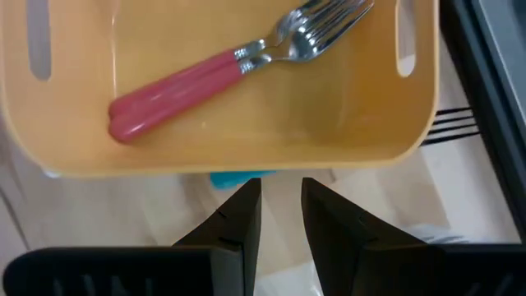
<question>Pulling the red plastic handle at pixel [132, 101] to centre it in the picture: is the trailing edge its right or left side?</question>
<answer>left</answer>
<question>Would a person facing the camera need to reach to their left to get the red plastic handle at pixel [132, 101]?</question>
<answer>no</answer>
